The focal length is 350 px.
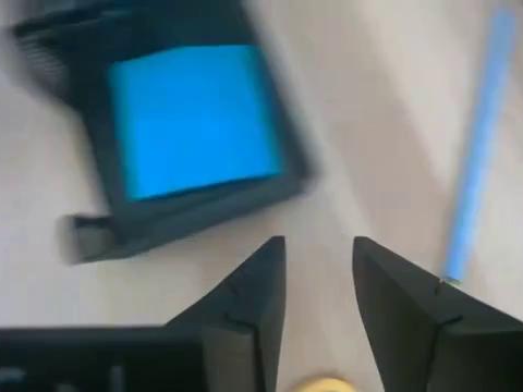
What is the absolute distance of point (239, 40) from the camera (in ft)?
0.64

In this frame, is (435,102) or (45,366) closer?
(45,366)

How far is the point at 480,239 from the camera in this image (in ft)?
0.60

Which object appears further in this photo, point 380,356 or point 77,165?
point 77,165

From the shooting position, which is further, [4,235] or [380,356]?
[4,235]

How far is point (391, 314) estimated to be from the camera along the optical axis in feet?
0.25

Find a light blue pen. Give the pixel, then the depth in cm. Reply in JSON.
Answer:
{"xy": [474, 164], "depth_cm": 18.6}

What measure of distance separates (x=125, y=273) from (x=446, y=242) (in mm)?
173

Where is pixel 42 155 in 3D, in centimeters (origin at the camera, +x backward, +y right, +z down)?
(-20.0, -11.9, -2.2)

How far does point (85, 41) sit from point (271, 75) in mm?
94

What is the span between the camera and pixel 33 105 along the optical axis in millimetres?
204

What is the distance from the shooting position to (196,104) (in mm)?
192

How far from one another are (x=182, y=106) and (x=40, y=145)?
82mm

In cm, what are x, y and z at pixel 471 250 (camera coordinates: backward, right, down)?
(-18.3, 11.4, 3.0)

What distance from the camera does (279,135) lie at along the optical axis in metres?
0.19

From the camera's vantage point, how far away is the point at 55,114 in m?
0.20

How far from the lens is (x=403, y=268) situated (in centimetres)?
7.8

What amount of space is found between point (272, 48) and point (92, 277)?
0.523 feet
